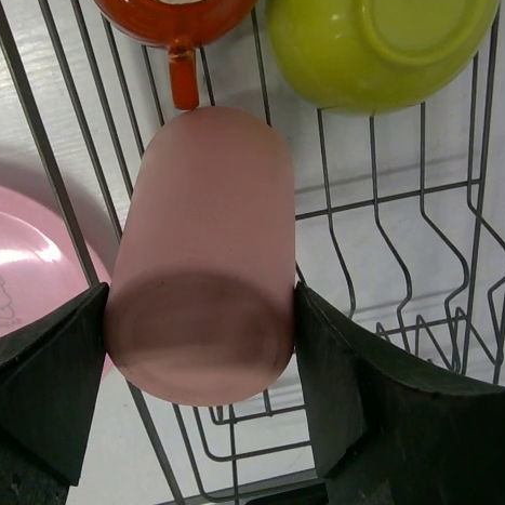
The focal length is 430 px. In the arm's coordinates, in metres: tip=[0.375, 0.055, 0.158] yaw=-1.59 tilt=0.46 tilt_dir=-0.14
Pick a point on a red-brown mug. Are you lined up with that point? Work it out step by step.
Red-brown mug: at (175, 13)
Going straight down, the gripper lands at: (200, 295)
Offset right in the image ≈ -0.007 m
Offset up in the image ≈ 0.093 m
Image right, in the arm's axes = (cos(yaw), sin(yaw)) = (cos(-1.59), sin(-1.59)) = (-0.019, -1.000)
Image up, in the arm's axes = (-sin(yaw), cos(yaw)) = (1.000, -0.019)
Move = offset right × image right + offset up × image up = -0.007 × (-0.019, -1.000) + 0.093 × (1.000, -0.019) = (0.093, 0.005) m
Goal = tip + move = (0.375, 0.055) + (0.093, 0.005) = (0.468, 0.060) m
Length of the move = √(0.093² + 0.005²) = 0.093 m
Lined up (within 0.02 m)? 0.093 ≥ 0.02, so no
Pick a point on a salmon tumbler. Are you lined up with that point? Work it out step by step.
Salmon tumbler: at (206, 246)
Going straight down, the gripper lands at: (200, 295)
Offset right in the image ≈ 0.003 m
Offset up in the image ≈ 0.025 m
Image right, in the arm's axes = (cos(yaw), sin(yaw)) = (cos(-1.59), sin(-1.59)) = (-0.019, -1.000)
Image up, in the arm's axes = (-sin(yaw), cos(yaw)) = (1.000, -0.019)
Move = offset right × image right + offset up × image up = 0.003 × (-0.019, -1.000) + 0.025 × (1.000, -0.019) = (0.025, -0.003) m
Goal = tip + move = (0.375, 0.055) + (0.025, -0.003) = (0.400, 0.052) m
Length of the move = √(0.025² + (-0.003)²) = 0.025 m
Lined up (within 0.02 m)? 0.025 ≥ 0.02, so no
